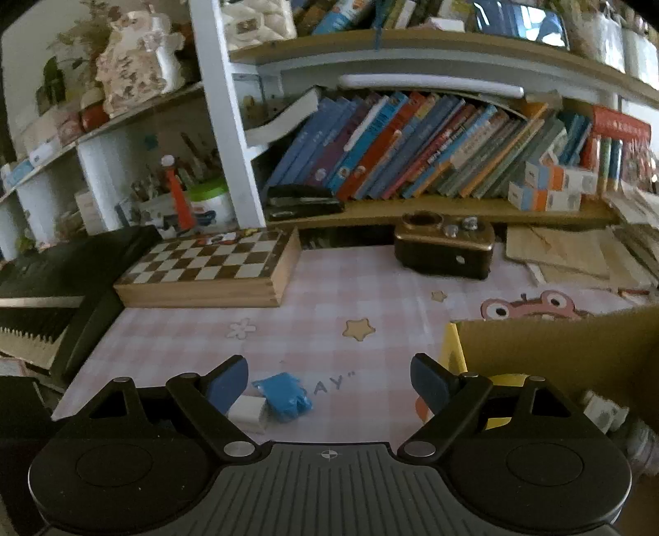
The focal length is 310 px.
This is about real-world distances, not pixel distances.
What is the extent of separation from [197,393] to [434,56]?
55.0 cm

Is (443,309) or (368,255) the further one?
(368,255)

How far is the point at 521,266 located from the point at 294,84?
56.7cm

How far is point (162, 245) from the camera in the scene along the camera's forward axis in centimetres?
49.1

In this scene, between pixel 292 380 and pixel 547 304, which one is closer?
pixel 292 380

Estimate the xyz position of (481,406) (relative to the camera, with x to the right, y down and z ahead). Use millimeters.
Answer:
(39, 31, 68)

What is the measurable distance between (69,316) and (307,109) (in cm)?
52.5

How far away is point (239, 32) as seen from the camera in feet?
1.025

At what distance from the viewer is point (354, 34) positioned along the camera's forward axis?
30.9 centimetres

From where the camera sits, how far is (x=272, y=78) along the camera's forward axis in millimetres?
558

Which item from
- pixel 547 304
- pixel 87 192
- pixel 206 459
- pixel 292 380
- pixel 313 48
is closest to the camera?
pixel 206 459

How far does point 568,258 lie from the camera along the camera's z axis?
0.364 m

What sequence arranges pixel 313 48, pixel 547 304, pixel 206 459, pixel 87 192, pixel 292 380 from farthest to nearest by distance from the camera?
1. pixel 87 192
2. pixel 313 48
3. pixel 547 304
4. pixel 292 380
5. pixel 206 459

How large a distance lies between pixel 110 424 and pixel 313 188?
1.594 feet

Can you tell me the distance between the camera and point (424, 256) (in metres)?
0.381

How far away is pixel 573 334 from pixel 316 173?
17.90 inches

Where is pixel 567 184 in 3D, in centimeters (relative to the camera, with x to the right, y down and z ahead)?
(41.2, -17.5, 39.8)

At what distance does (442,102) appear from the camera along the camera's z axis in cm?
41.0

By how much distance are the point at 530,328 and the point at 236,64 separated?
48.6 centimetres

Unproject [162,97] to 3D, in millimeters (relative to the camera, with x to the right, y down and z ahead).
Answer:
(-281, -311, 385)

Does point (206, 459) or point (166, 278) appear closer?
point (206, 459)

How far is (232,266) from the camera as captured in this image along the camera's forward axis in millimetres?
385

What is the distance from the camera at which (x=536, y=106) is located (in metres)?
0.376
